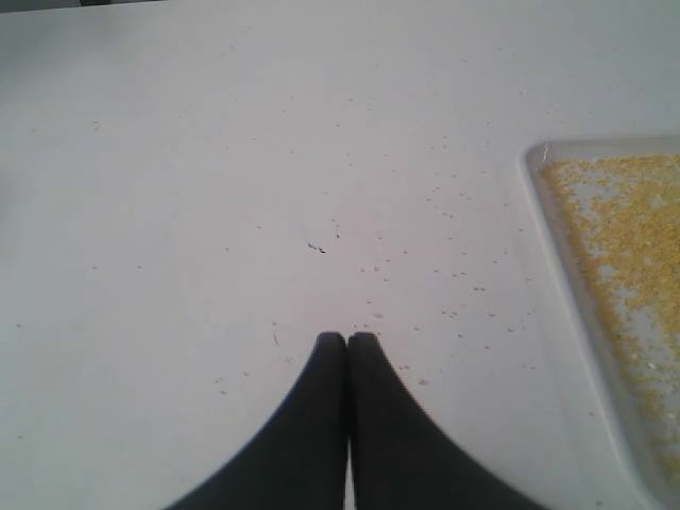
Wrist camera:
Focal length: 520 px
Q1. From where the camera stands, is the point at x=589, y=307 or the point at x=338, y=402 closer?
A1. the point at x=338, y=402

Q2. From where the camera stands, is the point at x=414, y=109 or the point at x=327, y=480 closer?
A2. the point at x=327, y=480

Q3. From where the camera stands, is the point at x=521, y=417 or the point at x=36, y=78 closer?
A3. the point at x=521, y=417

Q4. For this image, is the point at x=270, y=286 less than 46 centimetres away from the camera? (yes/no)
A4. yes

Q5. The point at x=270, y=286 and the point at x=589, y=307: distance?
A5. around 17.5 centimetres

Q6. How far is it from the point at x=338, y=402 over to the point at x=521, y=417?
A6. around 18.3 centimetres

